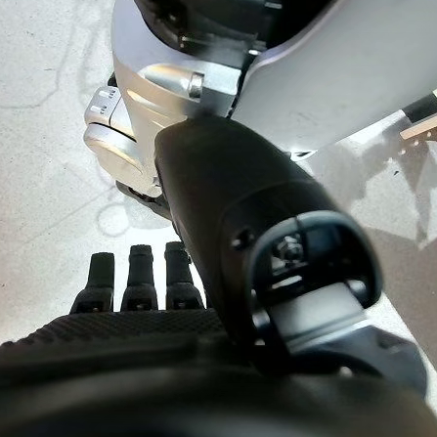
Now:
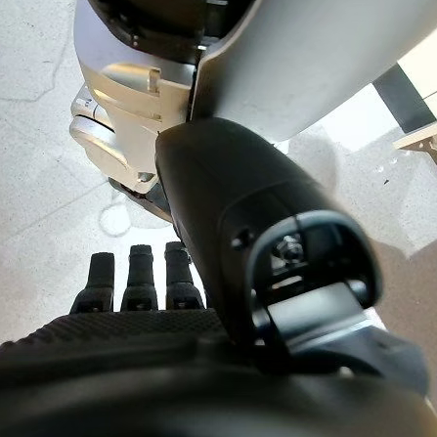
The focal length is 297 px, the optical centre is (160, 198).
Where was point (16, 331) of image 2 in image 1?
hidden
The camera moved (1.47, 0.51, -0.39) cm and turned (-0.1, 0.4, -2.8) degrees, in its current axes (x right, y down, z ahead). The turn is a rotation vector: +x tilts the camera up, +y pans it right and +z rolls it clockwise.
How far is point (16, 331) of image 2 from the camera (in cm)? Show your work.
In image 1: hidden, so can't triangulate
Depth ≈ 65.7 cm
